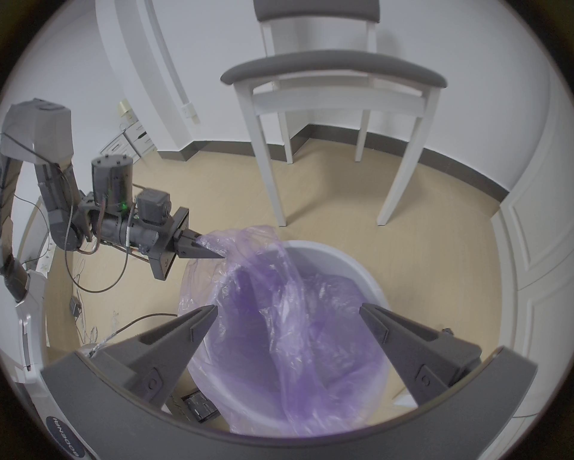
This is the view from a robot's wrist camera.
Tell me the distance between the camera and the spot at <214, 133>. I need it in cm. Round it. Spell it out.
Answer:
eighty centimetres
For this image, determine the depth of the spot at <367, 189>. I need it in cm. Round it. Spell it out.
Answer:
fifty-five centimetres
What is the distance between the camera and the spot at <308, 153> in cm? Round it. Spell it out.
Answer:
seventy-four centimetres
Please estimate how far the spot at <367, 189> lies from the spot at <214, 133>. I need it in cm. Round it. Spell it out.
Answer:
ninety-one centimetres
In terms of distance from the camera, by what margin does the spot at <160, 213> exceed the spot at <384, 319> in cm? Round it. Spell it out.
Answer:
eight centimetres
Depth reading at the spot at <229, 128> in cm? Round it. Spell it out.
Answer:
seventy-two centimetres
